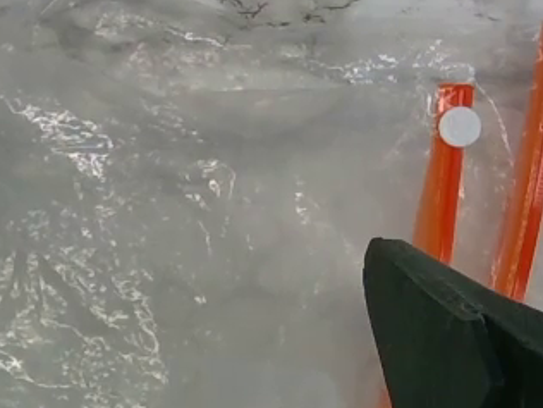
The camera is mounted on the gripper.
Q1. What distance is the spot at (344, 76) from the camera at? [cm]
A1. Somewhere near 31.1 centimeters.

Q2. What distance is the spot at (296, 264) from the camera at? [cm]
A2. Somewhere near 32.1 centimeters.

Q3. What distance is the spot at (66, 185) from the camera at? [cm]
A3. Somewhere near 33.0 centimeters.

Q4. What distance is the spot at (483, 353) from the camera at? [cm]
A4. Somewhere near 9.5 centimeters.

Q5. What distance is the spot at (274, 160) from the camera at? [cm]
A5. Somewhere near 31.8 centimeters.

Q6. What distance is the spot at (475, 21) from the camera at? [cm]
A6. Somewhere near 30.3 centimeters.

